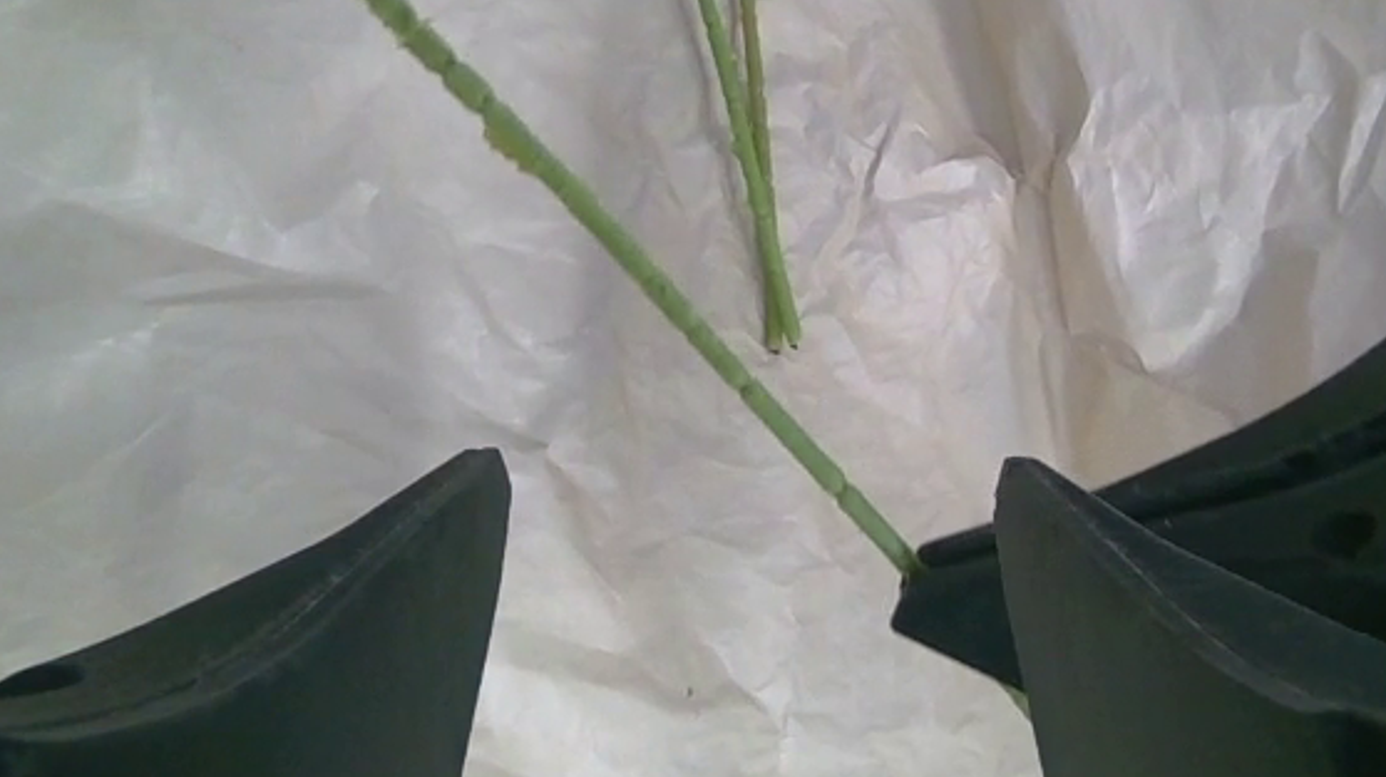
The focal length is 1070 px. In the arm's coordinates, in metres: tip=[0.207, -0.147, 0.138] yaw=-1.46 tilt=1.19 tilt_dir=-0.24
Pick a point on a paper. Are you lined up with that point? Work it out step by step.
Paper: at (150, 279)
Going straight down, the gripper lands at: (410, 507)
Error right in the image ≈ -0.057 m
Error up in the image ≈ 0.046 m
Image right, in the arm's axes = (cos(yaw), sin(yaw)) = (cos(-1.46), sin(-1.46)) = (0.111, -0.994)
Image up, in the arm's axes = (-sin(yaw), cos(yaw)) = (0.994, 0.111)
Move = error right · image right + error up · image up = -0.057 · (0.111, -0.994) + 0.046 · (0.994, 0.111) = (0.039, 0.062) m
New position = tip + move = (0.207, -0.147) + (0.039, 0.062) = (0.246, -0.085) m
Length of the move = √(0.039² + 0.062²) = 0.073 m
Lined up (within 0.02 m)? 0.073 ≥ 0.02, so no
